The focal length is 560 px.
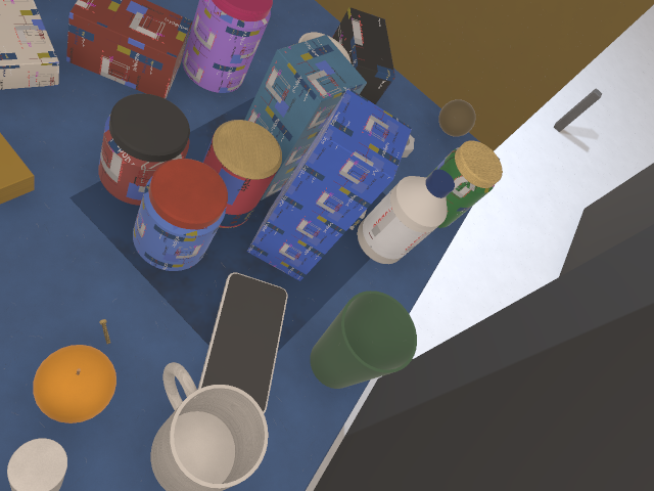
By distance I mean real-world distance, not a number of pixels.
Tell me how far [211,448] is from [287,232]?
223 millimetres

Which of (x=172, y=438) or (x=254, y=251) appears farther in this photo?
(x=254, y=251)

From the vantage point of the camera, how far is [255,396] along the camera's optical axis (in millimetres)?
557

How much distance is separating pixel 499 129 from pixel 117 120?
0.769m

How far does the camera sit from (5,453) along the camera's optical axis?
1.497 feet

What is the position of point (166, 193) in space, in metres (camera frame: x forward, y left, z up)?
(0.510, 0.147, 0.047)

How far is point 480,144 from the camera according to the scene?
72.4 centimetres

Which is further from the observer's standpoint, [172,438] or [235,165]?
[235,165]

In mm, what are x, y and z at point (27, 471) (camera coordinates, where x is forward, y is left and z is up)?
(391, 210, -158)

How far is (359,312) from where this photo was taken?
58.5 centimetres

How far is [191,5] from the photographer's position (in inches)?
31.10

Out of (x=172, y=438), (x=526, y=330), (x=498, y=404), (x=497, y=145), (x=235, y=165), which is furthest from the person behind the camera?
(x=497, y=145)

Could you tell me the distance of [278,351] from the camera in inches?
23.59

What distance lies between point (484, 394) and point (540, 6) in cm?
64.6

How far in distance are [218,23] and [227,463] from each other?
0.473 metres

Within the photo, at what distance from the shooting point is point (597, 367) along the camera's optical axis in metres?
0.731

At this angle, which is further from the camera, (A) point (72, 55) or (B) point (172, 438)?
(A) point (72, 55)

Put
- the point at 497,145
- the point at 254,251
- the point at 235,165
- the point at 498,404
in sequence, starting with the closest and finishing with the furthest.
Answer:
the point at 235,165 → the point at 254,251 → the point at 498,404 → the point at 497,145

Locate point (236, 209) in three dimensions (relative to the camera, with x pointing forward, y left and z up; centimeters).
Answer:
(60.4, 9.8, 3.9)

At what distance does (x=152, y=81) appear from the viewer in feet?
2.185

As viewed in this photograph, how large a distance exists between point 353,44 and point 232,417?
54.1cm

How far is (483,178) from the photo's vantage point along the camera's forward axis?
694mm

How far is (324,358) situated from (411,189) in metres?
0.214
